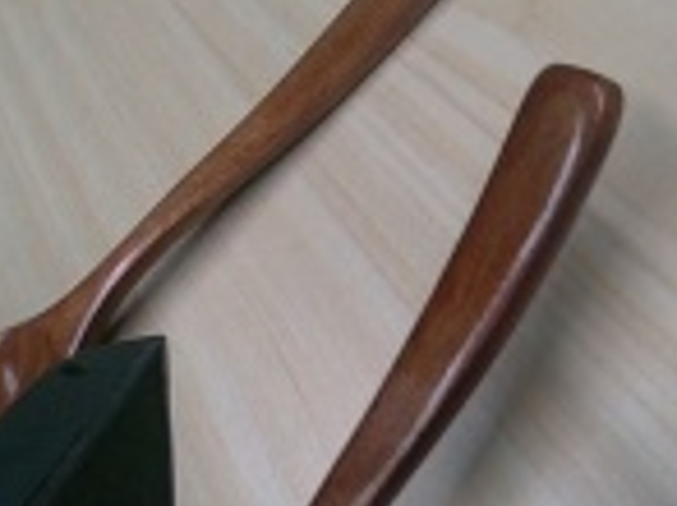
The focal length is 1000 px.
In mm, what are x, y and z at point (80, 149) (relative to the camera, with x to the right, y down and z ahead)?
(-62, -25, 249)

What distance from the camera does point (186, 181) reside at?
0.680 feet

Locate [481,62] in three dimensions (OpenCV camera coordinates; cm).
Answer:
(2.7, -3.6, 19.0)

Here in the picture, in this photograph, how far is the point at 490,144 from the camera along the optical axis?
0.180 meters

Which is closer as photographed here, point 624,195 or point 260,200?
point 624,195

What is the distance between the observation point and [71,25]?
276mm

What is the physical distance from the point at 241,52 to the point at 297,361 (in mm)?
81

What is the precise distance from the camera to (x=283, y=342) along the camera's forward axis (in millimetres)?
187

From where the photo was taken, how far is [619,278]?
15.5 centimetres

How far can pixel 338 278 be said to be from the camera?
0.187 metres

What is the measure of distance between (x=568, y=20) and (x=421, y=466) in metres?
0.085

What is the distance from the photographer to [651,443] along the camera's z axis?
14.0cm

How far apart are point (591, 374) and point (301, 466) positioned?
0.054 meters

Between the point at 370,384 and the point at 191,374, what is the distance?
0.042 m

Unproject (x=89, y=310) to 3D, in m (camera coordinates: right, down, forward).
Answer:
(-0.050, 0.012, 0.206)

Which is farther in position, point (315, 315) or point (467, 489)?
point (315, 315)

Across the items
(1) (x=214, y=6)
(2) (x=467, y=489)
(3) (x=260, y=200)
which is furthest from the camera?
(1) (x=214, y=6)

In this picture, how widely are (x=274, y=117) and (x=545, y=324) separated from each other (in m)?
0.077

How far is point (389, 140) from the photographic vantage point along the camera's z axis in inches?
7.65

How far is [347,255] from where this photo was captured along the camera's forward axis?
0.188 m

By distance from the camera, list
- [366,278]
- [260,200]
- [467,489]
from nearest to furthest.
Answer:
[467,489] < [366,278] < [260,200]

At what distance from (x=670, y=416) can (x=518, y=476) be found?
0.025 meters

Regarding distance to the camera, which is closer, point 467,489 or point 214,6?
point 467,489
